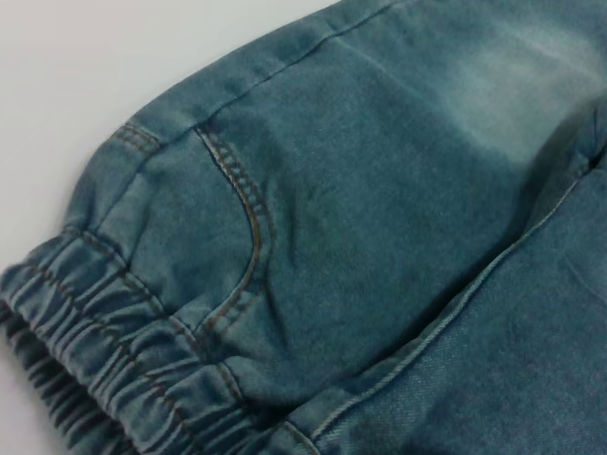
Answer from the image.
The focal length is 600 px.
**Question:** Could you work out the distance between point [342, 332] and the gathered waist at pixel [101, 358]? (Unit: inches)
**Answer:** 4.0 inches

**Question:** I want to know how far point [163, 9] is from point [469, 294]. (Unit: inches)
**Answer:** 9.0 inches

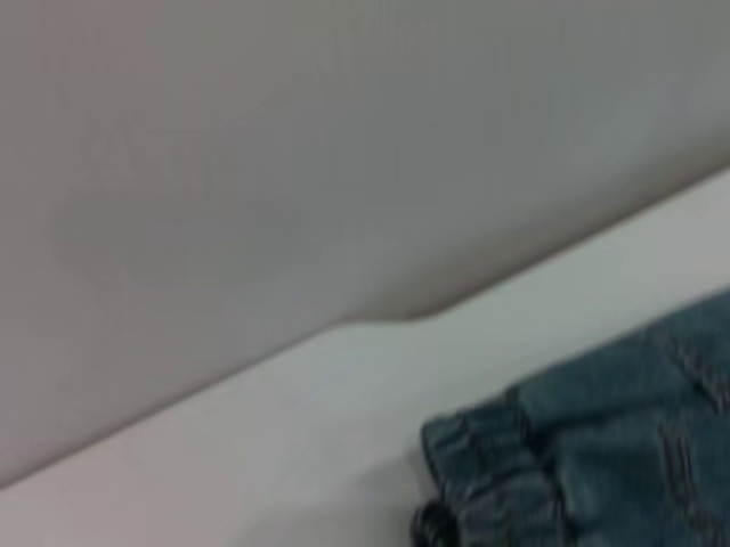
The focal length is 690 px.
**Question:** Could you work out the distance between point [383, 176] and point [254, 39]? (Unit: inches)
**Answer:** 3.7 inches

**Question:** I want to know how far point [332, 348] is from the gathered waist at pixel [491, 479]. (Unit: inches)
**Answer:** 4.9 inches

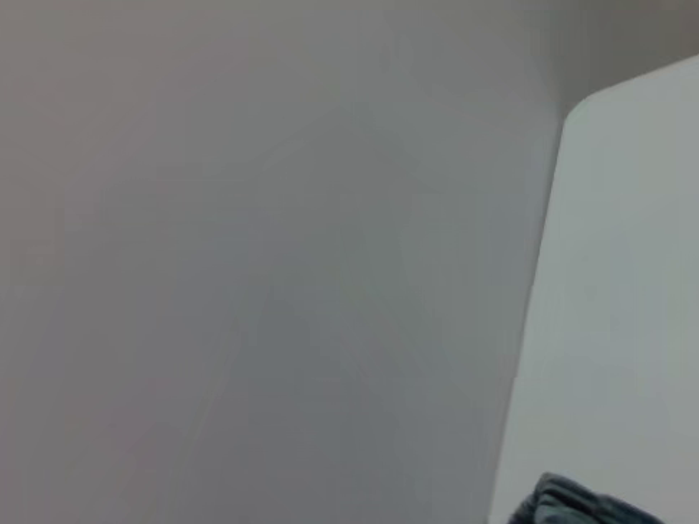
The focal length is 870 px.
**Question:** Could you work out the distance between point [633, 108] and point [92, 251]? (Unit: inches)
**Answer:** 19.2 inches

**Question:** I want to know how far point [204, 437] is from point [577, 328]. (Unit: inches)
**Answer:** 11.8 inches

